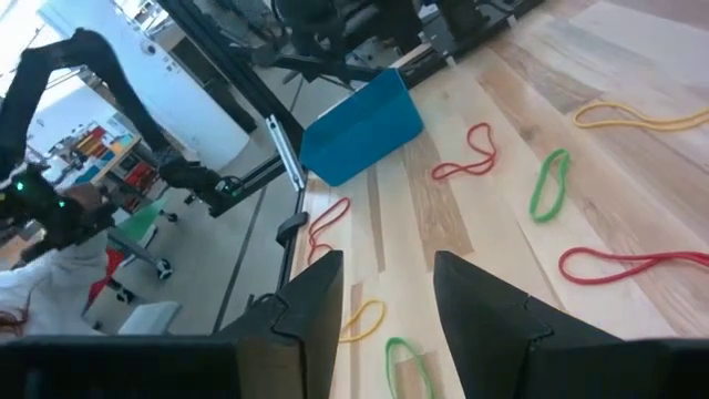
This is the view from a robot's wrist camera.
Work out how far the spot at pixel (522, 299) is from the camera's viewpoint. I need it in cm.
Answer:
roughly 7.3 centimeters
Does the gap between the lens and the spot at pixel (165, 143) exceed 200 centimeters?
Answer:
no
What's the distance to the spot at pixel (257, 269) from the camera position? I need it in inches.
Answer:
roughly 89.8 inches
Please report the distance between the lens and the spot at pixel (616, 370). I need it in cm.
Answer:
roughly 4.2 centimeters
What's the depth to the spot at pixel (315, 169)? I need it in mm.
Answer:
roughly 529 millimeters
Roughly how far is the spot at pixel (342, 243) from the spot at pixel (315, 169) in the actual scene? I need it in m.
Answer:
roughly 0.137 meters
